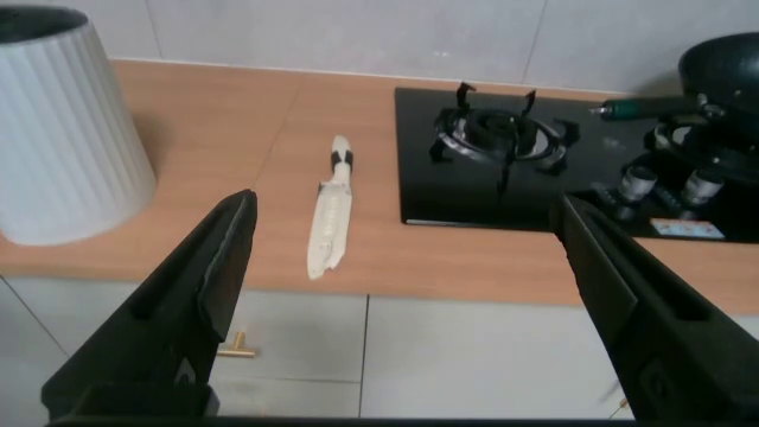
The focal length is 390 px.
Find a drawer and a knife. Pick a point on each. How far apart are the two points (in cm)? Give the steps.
Drawer: pixel (252, 396), depth: about 54.2 cm
Knife: pixel (327, 241), depth: about 40.2 cm
Gap across the image: about 26.1 cm
Depth gap = 54.2 - 40.2 = 14.0 cm
Total distance = sqrt(gap across the image^2 + depth gap^2) = sqrt(26.1^2 + 14.0^2) = 29.6 cm
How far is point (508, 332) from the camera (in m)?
0.415
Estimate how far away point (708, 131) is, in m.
0.596
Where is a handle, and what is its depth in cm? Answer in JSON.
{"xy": [238, 351], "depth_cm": 45.0}
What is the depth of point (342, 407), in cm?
56.1
